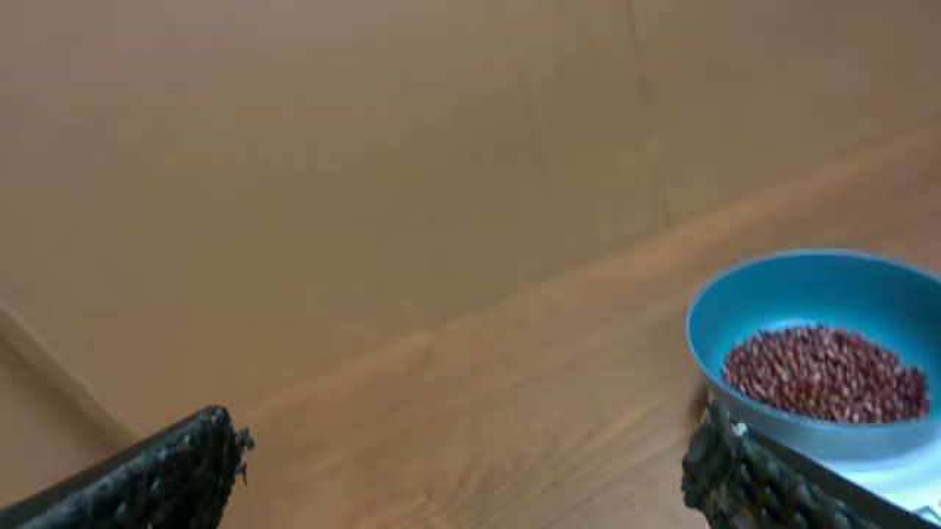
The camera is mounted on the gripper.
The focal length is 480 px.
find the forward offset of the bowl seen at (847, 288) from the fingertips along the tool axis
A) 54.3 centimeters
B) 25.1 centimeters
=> B)
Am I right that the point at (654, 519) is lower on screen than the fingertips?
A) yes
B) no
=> A)
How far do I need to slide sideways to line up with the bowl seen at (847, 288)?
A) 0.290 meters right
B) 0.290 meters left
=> A)
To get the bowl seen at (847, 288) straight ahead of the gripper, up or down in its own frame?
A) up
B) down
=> B)
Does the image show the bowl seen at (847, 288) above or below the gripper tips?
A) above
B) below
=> A)
